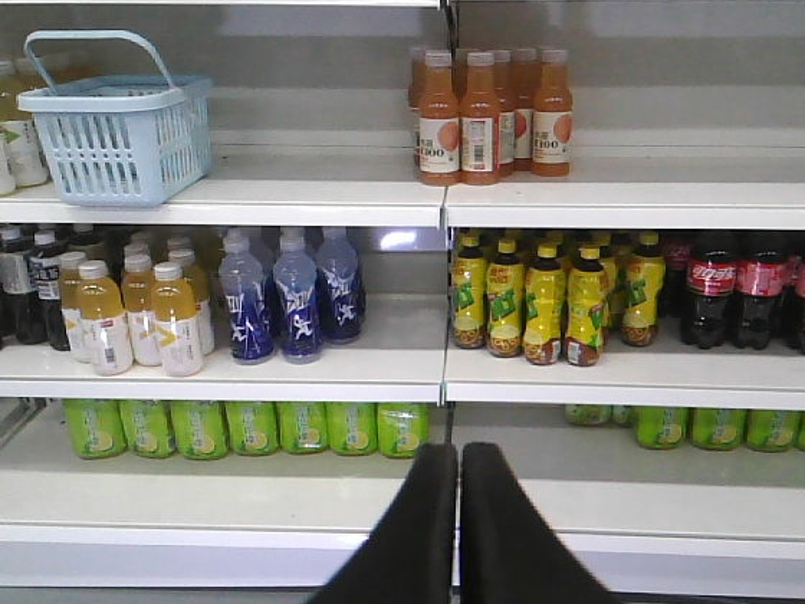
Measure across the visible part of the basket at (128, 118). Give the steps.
Real span ≈ 24.5 cm
Edge pixels: (33, 117), (205, 120)
Span in pixels = √((205 - 33)² + (120 - 117)²) = 172 px
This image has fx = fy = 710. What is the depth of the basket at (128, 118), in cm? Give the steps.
Distance from the camera = focal length × real span / span in pixels = 710 × 24.5 / 172 = 101.1 cm
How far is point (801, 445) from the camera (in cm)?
139.0
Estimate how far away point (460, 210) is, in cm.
103.0
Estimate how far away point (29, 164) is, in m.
1.102
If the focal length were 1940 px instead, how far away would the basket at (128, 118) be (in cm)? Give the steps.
Distance from the camera = focal length × real span / span in pixels = 1940 × 24.5 / 172 = 276.3 cm
